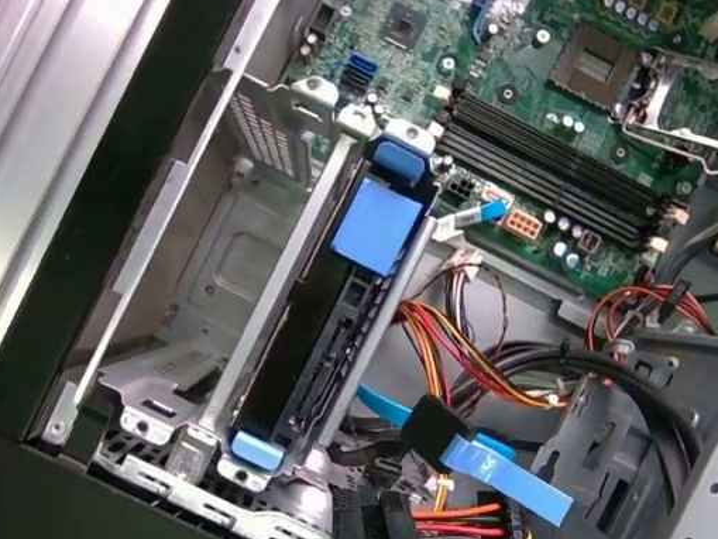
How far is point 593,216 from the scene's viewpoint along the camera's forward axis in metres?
0.337

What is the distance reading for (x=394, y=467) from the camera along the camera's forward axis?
0.266 metres

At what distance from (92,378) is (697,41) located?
0.384 metres

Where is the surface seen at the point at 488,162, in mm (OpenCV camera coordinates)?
(76, -62, 334)

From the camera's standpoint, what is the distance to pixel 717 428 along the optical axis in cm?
19.2

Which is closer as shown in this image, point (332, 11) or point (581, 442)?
point (581, 442)

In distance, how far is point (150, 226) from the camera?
0.173m

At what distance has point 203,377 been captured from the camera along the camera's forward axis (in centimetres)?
26.1

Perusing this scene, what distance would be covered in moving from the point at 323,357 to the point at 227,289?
0.166m

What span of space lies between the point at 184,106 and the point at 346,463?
19.2 centimetres

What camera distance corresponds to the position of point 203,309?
0.338m

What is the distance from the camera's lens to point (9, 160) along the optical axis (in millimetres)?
339

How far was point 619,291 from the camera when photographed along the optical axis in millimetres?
324

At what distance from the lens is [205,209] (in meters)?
0.312

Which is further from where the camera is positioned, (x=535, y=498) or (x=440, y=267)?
(x=440, y=267)

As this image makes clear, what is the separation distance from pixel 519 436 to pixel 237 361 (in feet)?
0.742

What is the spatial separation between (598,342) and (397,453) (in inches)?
6.00

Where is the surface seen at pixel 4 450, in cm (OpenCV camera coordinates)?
(-10.8, 5.5, 16.1)

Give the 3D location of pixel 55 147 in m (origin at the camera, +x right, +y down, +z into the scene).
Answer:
(-0.189, -0.076, 0.341)

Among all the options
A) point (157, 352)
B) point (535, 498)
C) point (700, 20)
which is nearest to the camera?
point (535, 498)

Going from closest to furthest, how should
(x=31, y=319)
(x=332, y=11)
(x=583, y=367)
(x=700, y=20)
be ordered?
(x=31, y=319) < (x=583, y=367) < (x=332, y=11) < (x=700, y=20)

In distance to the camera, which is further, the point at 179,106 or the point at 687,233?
the point at 687,233

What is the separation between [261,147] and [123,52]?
134 millimetres
